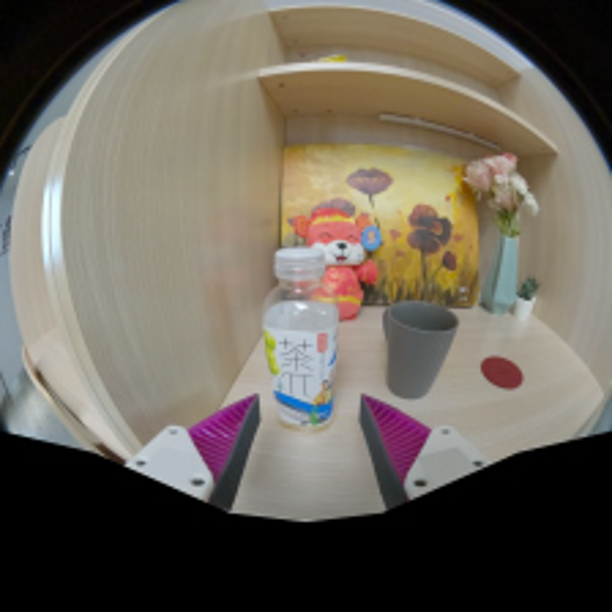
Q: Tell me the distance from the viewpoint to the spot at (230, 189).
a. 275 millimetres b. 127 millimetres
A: a. 275 millimetres
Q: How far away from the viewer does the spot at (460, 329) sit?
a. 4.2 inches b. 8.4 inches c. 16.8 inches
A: c. 16.8 inches
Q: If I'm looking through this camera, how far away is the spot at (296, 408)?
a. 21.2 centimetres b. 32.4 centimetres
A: a. 21.2 centimetres
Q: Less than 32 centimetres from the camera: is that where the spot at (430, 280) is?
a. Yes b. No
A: b. No
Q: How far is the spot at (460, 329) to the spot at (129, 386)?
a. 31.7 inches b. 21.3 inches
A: b. 21.3 inches
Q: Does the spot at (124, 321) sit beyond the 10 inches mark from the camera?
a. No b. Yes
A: a. No
